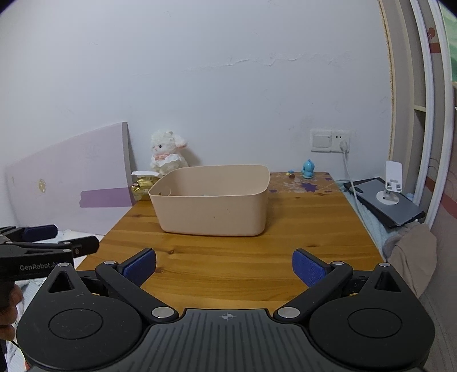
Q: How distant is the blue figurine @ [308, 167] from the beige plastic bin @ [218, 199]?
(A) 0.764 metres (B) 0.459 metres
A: B
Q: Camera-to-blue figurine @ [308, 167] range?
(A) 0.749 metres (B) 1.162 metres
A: A
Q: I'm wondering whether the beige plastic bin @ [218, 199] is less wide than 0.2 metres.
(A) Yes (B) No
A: B
